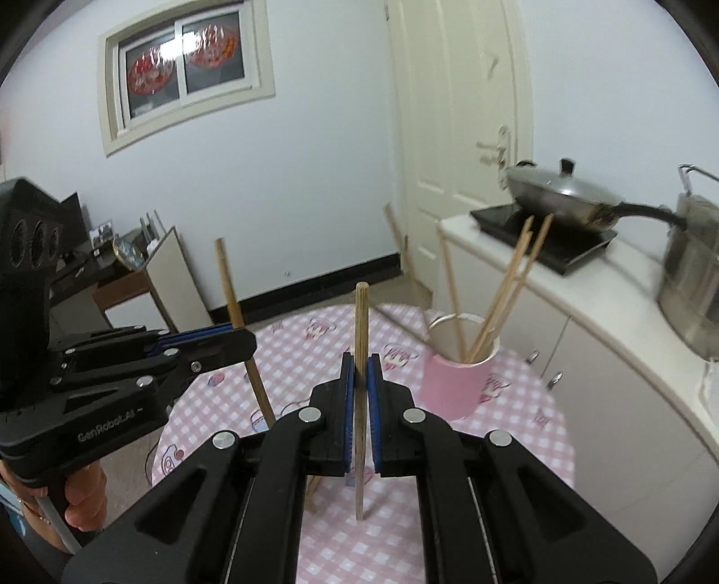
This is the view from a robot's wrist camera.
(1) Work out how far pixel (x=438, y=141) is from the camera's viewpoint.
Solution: 1.19 meters
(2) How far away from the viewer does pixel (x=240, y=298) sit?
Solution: 1.70 meters
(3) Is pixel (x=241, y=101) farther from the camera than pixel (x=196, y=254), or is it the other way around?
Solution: Pixel (x=196, y=254)
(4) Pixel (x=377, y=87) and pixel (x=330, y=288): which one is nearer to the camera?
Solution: Pixel (x=377, y=87)
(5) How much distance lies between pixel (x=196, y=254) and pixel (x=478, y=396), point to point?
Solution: 1.63 meters
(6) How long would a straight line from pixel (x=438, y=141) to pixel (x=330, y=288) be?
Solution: 1.16 meters
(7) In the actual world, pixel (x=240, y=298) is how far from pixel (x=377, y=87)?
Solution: 1.58 meters
